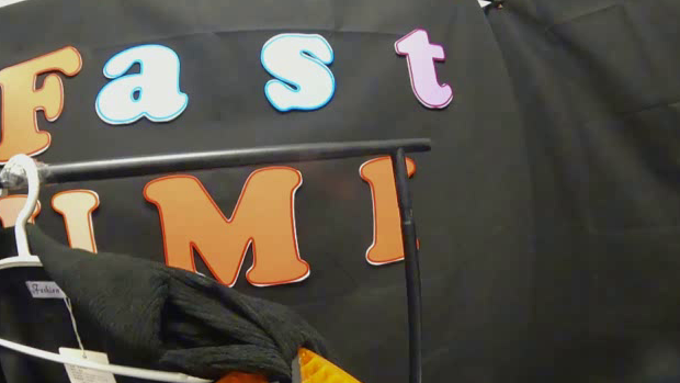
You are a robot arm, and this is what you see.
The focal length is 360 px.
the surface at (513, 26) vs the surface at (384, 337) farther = surface at (513, 26)
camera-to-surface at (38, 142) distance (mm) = 642
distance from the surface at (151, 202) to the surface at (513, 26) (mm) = 1538
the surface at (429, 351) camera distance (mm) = 978
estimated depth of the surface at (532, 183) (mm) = 1207
